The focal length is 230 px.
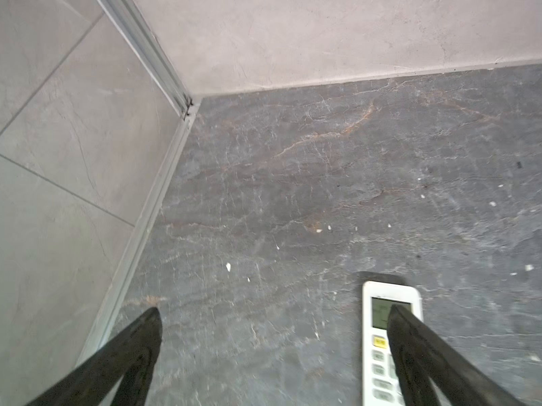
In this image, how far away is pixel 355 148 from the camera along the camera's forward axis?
0.341 meters

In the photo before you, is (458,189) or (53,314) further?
(53,314)

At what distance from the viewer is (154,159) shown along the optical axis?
1.574ft

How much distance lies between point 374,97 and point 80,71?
0.462 metres

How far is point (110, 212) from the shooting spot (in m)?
0.395

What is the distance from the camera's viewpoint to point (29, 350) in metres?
0.303

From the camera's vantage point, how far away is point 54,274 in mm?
323

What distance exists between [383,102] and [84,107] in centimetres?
47.1

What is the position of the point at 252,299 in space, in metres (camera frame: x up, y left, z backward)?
(-0.111, 0.022, -0.287)

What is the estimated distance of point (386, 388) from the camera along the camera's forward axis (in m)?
0.221

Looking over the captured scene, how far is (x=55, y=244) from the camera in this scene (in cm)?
32.1

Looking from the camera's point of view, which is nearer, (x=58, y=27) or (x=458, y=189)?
(x=458, y=189)

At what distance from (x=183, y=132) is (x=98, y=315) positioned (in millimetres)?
333

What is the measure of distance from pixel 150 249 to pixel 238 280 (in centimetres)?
15.5

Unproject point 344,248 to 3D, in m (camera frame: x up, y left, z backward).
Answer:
(-0.053, -0.092, -0.284)

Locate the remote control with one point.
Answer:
(378, 334)

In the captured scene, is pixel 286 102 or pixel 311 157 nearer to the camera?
pixel 311 157

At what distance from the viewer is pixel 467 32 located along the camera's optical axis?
0.335m
